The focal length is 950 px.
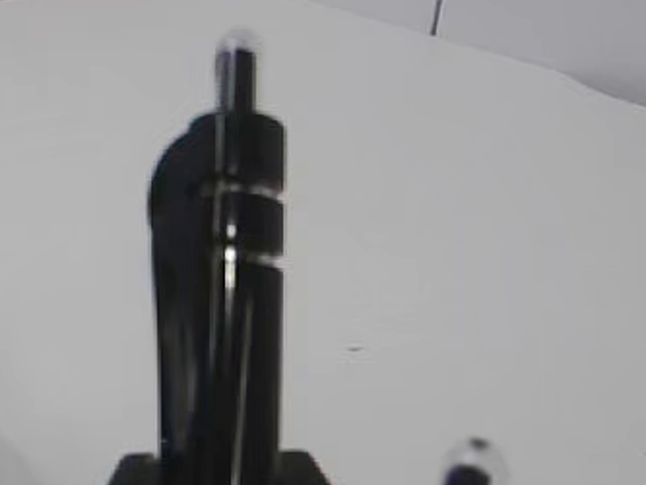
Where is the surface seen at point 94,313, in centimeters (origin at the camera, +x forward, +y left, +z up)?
(41.0, 10.0, -3.1)

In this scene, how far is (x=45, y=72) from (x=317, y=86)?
0.642 feet

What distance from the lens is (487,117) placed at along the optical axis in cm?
67.7

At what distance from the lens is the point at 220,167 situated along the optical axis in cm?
12.0

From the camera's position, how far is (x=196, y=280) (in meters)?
0.12

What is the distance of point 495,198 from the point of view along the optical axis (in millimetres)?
563

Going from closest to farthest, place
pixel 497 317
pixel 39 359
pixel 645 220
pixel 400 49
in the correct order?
1. pixel 39 359
2. pixel 497 317
3. pixel 645 220
4. pixel 400 49

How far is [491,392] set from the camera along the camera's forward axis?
15.56 inches

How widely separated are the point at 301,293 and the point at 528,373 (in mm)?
106

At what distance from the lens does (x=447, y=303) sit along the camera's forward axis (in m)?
0.45

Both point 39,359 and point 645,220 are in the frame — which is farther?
point 645,220

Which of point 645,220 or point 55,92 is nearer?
point 645,220

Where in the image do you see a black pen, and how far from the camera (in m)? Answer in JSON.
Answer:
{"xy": [226, 239], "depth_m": 0.116}

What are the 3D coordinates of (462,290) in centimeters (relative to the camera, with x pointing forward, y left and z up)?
(46.7, -6.6, -2.3)

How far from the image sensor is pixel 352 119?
2.135 ft

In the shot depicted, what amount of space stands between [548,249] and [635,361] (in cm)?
9.9

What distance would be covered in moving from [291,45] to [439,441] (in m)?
0.48

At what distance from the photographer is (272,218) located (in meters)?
0.12
